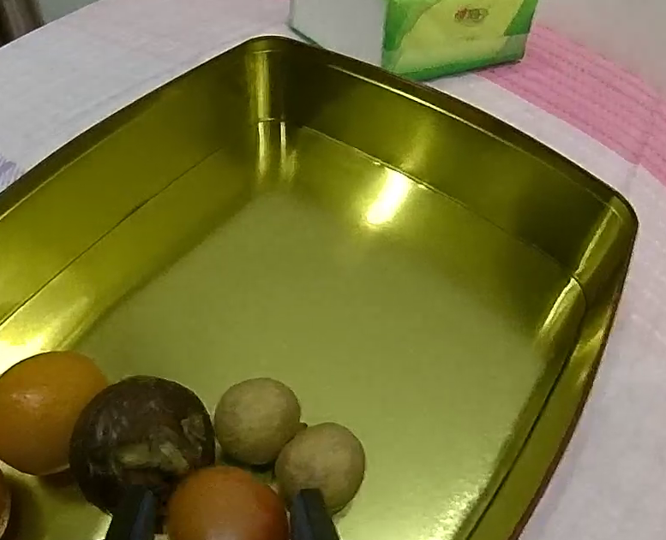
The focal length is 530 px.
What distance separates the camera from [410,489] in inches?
5.87

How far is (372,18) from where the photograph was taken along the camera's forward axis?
10.56 inches

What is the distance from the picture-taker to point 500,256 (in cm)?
21.2

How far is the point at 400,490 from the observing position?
0.149m

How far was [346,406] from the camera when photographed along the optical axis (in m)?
0.165

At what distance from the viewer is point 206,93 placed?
0.212m

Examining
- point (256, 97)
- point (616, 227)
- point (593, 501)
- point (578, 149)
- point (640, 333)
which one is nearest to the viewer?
point (593, 501)

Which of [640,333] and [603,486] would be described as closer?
[603,486]

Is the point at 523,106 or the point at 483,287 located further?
the point at 523,106

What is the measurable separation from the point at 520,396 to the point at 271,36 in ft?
0.587

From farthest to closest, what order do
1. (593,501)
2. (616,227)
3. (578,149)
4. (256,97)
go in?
(578,149) → (256,97) → (616,227) → (593,501)

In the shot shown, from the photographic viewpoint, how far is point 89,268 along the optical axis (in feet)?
0.626

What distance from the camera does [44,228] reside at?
17.0 centimetres

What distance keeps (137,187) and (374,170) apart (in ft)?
0.338

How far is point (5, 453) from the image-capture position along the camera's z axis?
119 mm

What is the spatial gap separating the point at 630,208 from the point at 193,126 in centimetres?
17.5

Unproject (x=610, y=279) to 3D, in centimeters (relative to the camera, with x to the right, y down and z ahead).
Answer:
(10.0, -0.1, 17.1)

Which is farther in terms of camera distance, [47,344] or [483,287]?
[483,287]

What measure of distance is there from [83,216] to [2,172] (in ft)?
0.298

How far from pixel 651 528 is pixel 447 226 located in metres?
0.142

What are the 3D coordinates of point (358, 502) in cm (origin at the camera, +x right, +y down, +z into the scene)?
(1.0, 6.7, 14.5)

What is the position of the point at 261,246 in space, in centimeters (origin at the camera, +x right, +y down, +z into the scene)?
(-2.7, -0.9, 20.4)

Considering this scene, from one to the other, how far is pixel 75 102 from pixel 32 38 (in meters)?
0.140
